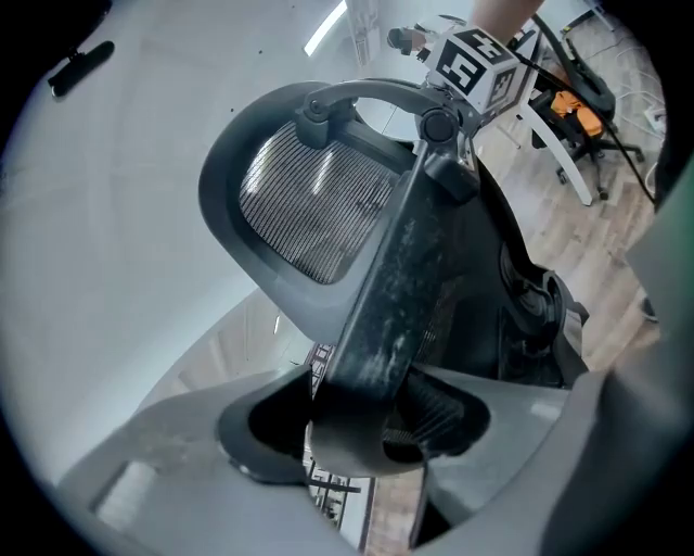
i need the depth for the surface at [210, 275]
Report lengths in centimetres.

194.4 cm

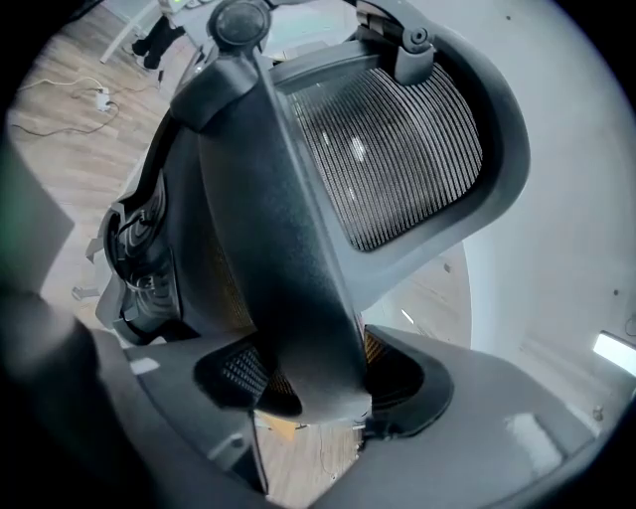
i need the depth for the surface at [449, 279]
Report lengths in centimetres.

262.0 cm

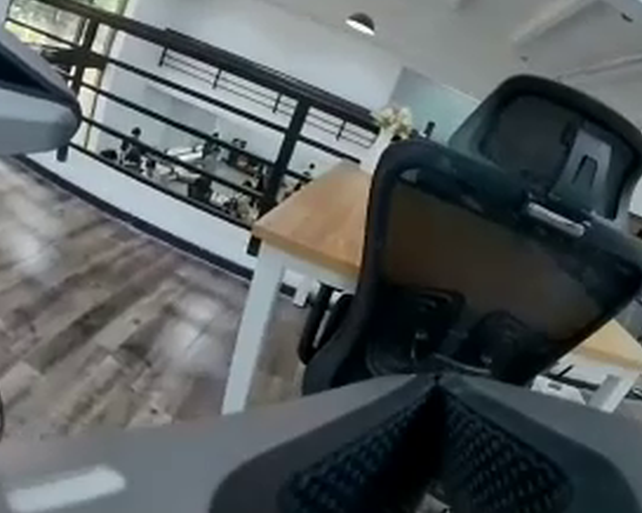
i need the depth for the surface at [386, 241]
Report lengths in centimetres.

57.3 cm

